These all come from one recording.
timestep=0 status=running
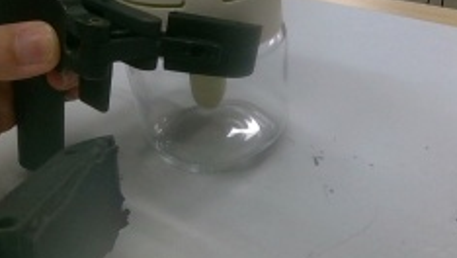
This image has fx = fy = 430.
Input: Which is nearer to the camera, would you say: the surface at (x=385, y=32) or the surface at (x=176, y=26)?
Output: the surface at (x=176, y=26)
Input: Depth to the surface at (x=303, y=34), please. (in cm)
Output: 36.9 cm
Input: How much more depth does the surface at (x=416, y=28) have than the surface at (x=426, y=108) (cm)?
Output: 9.9 cm
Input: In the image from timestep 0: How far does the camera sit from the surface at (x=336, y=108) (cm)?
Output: 27.1 cm
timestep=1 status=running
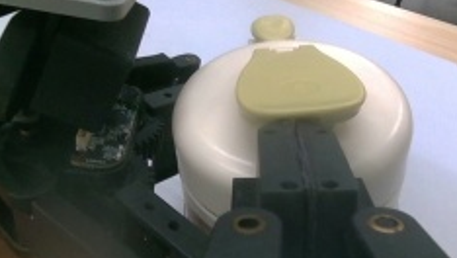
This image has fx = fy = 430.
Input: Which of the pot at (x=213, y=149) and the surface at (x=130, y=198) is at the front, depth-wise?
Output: the pot at (x=213, y=149)
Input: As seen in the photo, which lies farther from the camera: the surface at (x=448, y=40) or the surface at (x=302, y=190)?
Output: the surface at (x=448, y=40)
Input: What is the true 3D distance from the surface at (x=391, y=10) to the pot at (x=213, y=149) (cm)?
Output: 41.7 cm
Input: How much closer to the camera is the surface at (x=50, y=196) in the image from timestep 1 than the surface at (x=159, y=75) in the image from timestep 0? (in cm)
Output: 8.5 cm
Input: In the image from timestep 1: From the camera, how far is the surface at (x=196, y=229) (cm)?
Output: 11.3 cm
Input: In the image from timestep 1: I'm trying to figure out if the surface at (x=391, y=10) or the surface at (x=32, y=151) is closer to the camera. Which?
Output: the surface at (x=32, y=151)
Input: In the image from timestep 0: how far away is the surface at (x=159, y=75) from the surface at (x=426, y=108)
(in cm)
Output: 17.1 cm
